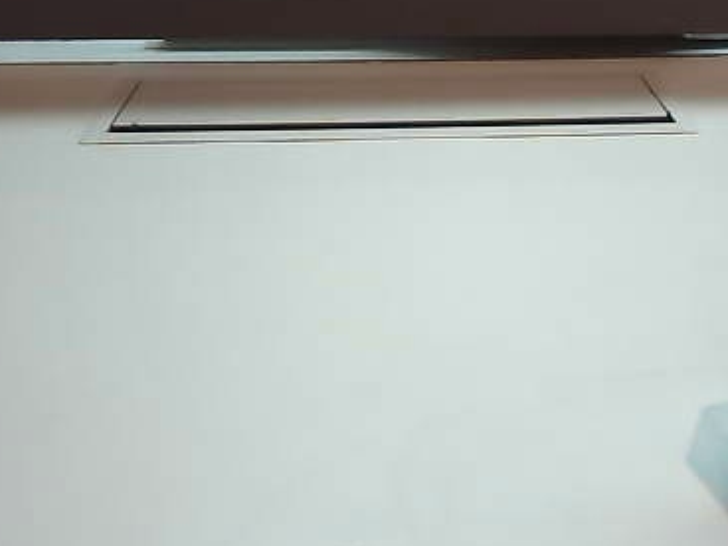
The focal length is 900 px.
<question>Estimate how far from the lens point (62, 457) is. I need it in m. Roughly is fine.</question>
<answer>I'd say 0.35 m.</answer>
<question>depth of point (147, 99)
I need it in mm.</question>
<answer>Around 654 mm.</answer>
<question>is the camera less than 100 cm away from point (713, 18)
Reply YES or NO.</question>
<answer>YES</answer>
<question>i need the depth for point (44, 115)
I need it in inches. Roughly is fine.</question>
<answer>25 in, roughly.</answer>
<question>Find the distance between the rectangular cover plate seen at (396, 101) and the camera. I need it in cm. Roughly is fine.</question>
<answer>Looks like 64 cm.</answer>
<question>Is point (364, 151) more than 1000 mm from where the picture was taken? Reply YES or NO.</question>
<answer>NO</answer>
